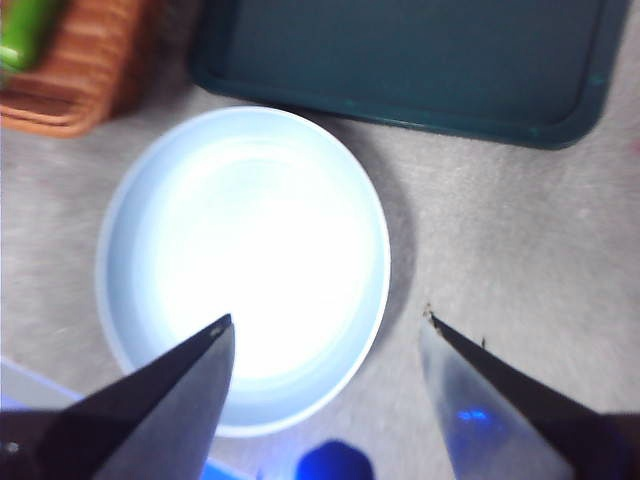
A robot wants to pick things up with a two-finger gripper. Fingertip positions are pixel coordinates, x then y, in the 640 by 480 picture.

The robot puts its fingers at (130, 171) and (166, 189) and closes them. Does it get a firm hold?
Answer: Yes

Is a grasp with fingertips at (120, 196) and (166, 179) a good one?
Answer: No

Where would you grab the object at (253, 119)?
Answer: [[253, 144], [256, 100]]

